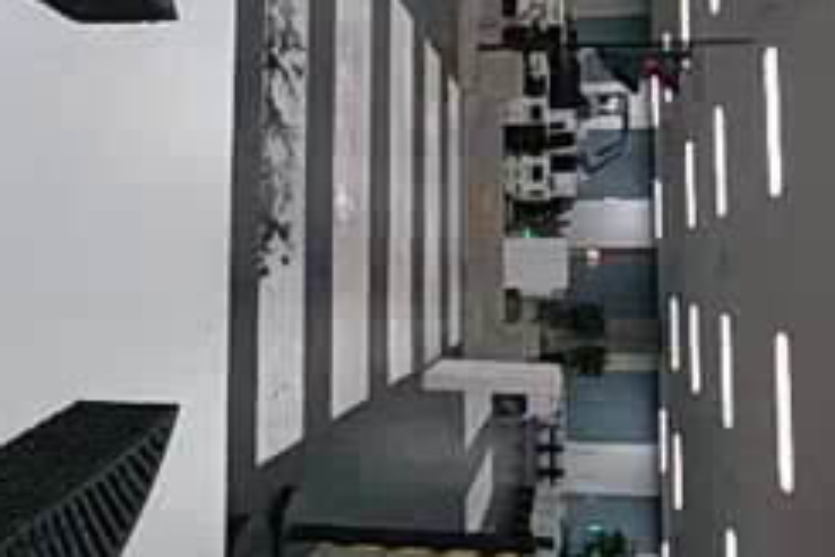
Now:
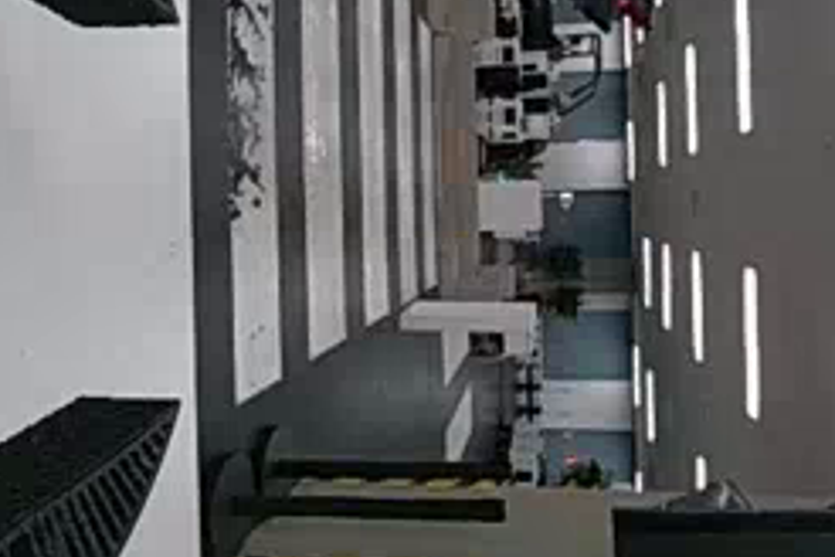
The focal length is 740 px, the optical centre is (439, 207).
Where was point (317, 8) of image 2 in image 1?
[350, 70]
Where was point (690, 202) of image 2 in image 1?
[720, 263]
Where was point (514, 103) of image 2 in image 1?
[541, 161]
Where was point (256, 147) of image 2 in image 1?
[286, 205]
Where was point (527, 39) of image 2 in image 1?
[555, 97]
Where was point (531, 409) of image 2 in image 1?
[553, 471]
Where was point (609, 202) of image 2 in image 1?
[636, 261]
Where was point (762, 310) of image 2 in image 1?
[794, 378]
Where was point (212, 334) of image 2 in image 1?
[235, 393]
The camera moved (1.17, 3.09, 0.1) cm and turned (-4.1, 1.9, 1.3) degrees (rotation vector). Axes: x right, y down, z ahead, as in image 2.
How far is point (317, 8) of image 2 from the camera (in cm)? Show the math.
Same point in image 1: (350, 70)
Lens distortion: small
Without the rotation = (350, 70) rotated by (4.1, -1.9, -1.3) degrees = (320, 16)
Disparity in y = 16 - 8 = 8 px, too small to triangulate
Depth ≈ 338.7 cm
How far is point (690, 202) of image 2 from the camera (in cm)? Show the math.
Same point in image 1: (720, 263)
Lens distortion: small
Without the rotation = (720, 263) rotated by (4.1, -1.9, -1.3) degrees = (692, 204)
Disparity in x = 692 - 690 = 2 px, too small to triangulate
Depth ≈ 873.6 cm
